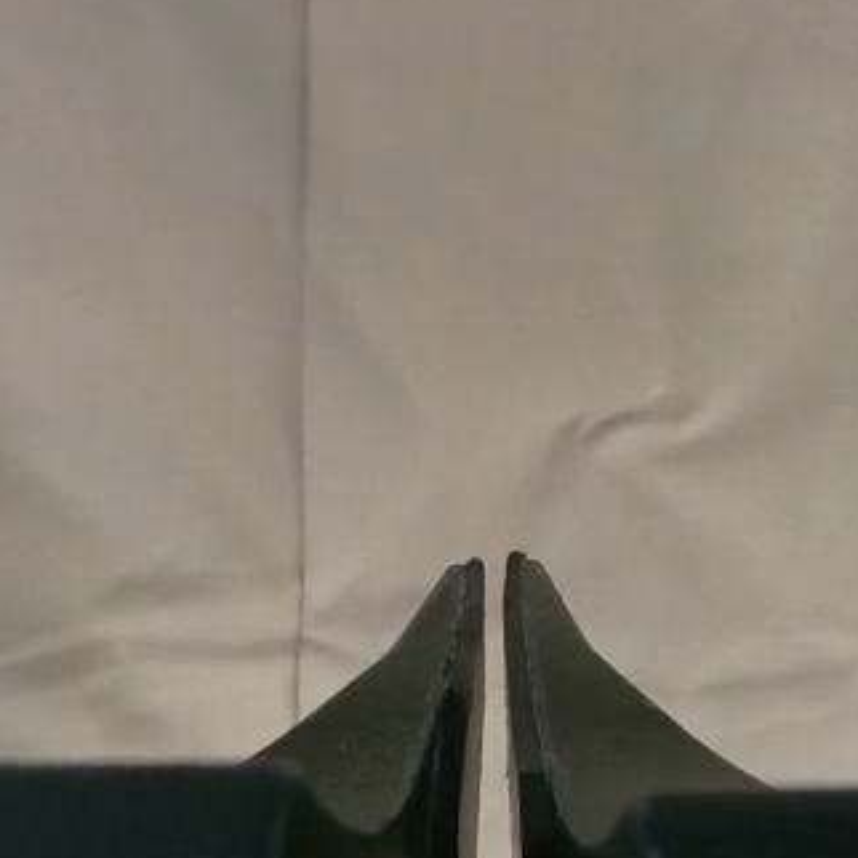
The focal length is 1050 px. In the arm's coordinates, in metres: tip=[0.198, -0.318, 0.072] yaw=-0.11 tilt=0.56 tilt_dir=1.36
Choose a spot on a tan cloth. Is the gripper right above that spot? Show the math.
Tan cloth: at (278, 211)
Going straight down, the gripper lands at: (476, 458)
Error right in the image ≈ -0.034 m
Error up in the image ≈ 0.048 m
Image right, in the arm's axes = (cos(yaw), sin(yaw)) = (cos(-0.11), sin(-0.11)) = (0.994, -0.110)
Image up, in the arm's axes = (-sin(yaw), cos(yaw)) = (0.110, 0.994)
Move = error right * image right + error up * image up = -0.034 * (0.994, -0.110) + 0.048 * (0.110, 0.994) = (-0.029, 0.051) m
New position = tip + move = (0.198, -0.318) + (-0.029, 0.051) = (0.169, -0.267) m
Distance to move = sqrt((-0.029)^2 + 0.051^2) = 0.059 m
Lined up (within 0.02 m)? 0.059 >= 0.02, so no
